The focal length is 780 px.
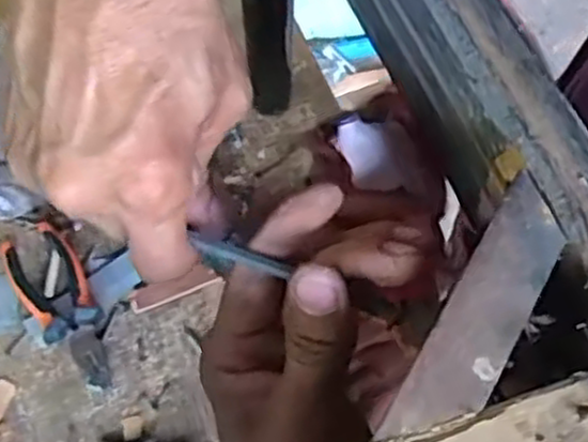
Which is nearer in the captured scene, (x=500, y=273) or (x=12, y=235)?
(x=500, y=273)

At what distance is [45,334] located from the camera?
2.097 feet

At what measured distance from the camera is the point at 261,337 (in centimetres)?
29.0

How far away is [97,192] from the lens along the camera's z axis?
242 millimetres

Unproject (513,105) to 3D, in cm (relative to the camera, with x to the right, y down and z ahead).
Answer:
(7.1, -3.7, 25.3)

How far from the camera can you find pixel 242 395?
0.288m

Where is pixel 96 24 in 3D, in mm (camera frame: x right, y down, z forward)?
(-59, -59, 235)

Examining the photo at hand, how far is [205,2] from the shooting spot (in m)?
0.249

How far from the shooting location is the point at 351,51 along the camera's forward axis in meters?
1.359

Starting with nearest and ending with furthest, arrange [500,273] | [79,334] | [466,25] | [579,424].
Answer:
1. [579,424]
2. [500,273]
3. [466,25]
4. [79,334]

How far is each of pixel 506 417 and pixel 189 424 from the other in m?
0.456

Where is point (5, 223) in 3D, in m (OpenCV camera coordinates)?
(-0.256, 0.002, 0.700)

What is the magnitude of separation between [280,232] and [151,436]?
407 mm

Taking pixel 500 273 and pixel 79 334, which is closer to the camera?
pixel 500 273

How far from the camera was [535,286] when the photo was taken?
22.6cm

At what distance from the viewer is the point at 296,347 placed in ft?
0.872

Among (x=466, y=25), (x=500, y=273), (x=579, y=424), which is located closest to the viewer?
(x=579, y=424)

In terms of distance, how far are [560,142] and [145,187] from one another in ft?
0.426

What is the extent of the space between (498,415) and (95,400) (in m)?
0.491

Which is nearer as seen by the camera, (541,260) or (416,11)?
(541,260)

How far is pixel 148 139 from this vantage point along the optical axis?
240mm

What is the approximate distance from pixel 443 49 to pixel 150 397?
1.470 ft

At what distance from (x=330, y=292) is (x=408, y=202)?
0.072m
